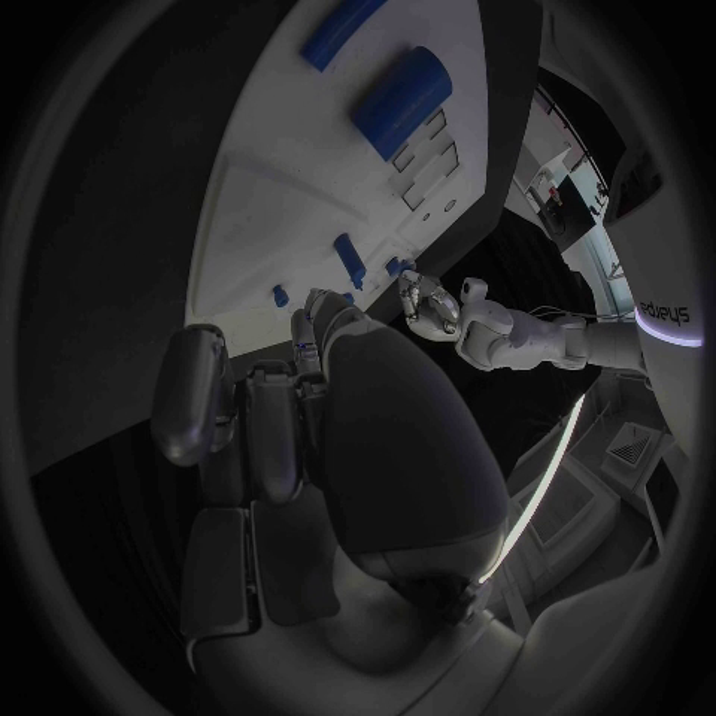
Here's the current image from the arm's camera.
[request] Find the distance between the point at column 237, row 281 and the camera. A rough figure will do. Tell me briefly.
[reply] The camera is separated from the point at column 237, row 281 by 136mm.
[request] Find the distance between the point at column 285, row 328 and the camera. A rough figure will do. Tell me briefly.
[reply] The camera is separated from the point at column 285, row 328 by 290mm.
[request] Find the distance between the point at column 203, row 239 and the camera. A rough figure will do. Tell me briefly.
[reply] The camera is separated from the point at column 203, row 239 by 95mm.
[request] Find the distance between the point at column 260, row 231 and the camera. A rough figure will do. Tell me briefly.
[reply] The camera is separated from the point at column 260, row 231 by 116mm.
